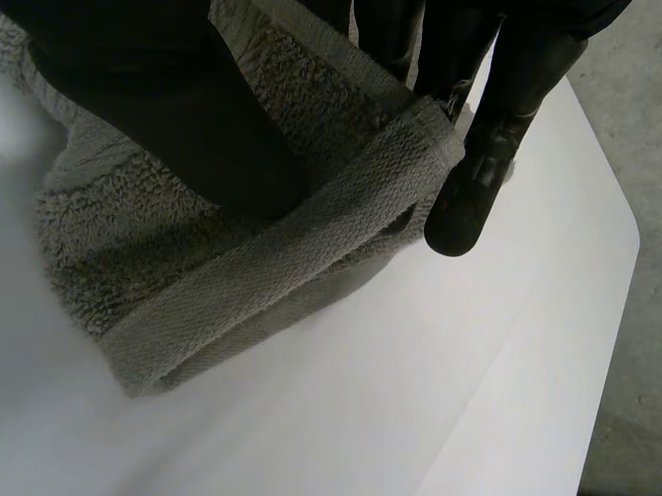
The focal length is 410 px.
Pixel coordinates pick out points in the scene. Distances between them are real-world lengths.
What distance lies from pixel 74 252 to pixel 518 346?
28.1cm

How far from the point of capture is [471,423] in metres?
0.234

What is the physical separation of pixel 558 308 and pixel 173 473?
33.1cm

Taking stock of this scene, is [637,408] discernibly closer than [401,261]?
No

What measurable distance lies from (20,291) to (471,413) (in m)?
0.227

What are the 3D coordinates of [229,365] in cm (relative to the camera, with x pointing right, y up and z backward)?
(-3.6, -4.5, -15.0)

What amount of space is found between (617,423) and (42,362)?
3.125ft

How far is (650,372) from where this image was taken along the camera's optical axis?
688mm

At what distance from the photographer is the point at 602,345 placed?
396 millimetres

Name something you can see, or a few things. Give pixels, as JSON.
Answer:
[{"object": "hem", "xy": [301, 249]}]

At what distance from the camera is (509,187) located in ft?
1.132

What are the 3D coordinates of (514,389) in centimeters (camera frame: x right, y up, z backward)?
(12.7, -9.8, -27.4)

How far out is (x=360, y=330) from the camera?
0.197 m

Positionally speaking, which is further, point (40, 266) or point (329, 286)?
point (329, 286)

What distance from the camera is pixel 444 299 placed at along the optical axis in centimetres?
24.7

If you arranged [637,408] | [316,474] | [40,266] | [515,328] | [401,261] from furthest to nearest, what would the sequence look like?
1. [637,408]
2. [515,328]
3. [401,261]
4. [316,474]
5. [40,266]

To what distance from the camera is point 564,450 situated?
298 mm

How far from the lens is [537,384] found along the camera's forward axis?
29.5 centimetres
